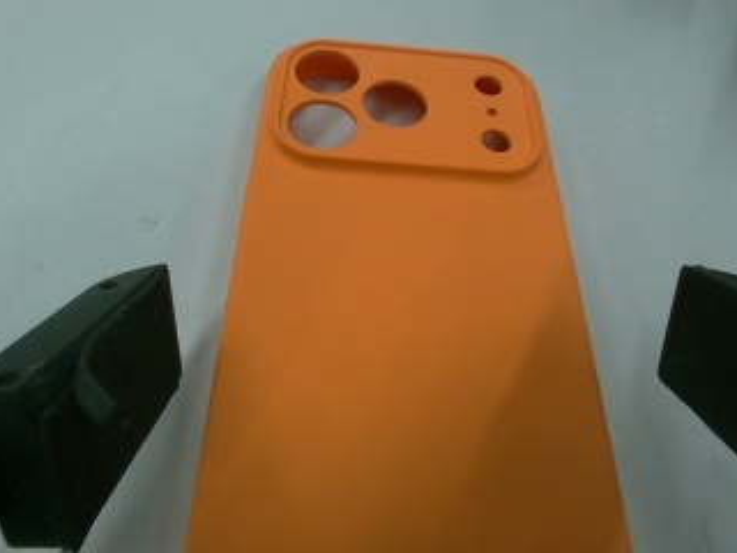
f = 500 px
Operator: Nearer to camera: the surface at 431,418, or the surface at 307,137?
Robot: surface at 431,418
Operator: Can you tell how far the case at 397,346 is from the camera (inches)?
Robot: 3.8
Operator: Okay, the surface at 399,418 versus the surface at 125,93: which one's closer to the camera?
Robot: surface at 399,418
